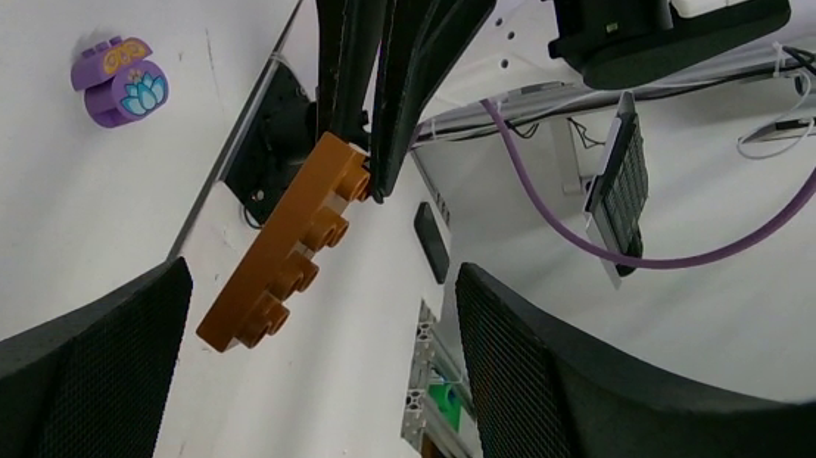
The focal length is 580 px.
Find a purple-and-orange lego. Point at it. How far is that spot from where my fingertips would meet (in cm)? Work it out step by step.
Where the fingertips would meet: at (319, 269), depth ≈ 14.9 cm
Purple-and-orange lego: at (124, 87), depth ≈ 43.2 cm
Ahead = object depth - fingertip depth = 43.2 - 14.9 = 28.3 cm
Right of the fingertips ≈ -15.8 cm
Down from the fingertips ≈ -10.3 cm
Total distance = √(ahead² + right² + down²) = √(28.3² + (-15.8)² + (-10.3)²) = 34.0 cm
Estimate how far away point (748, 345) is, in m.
1.35
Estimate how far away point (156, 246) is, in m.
0.48
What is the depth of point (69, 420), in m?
0.09
